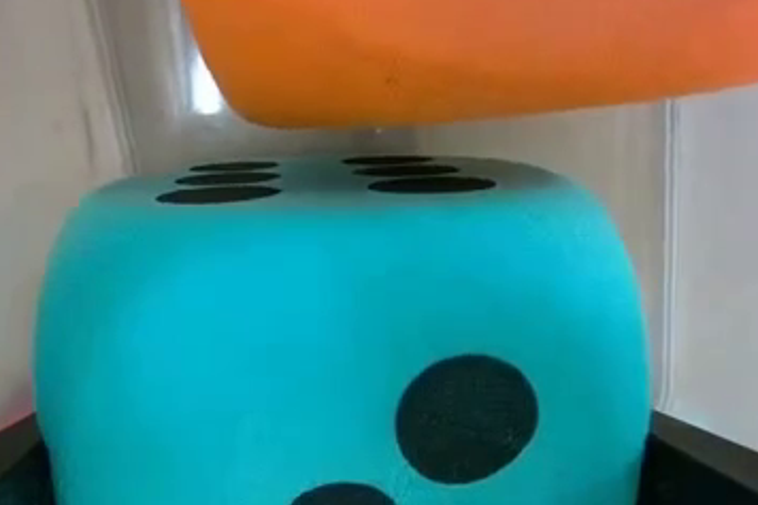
The off-center distance of the die seen at [341, 352] from the gripper centerline is 4mm to the left.
In camera coordinates, the die seen at [341, 352] has a depth of 74mm.
From the hand camera's perspective, the die seen at [341, 352] is offset from the gripper centerline by 26mm up.
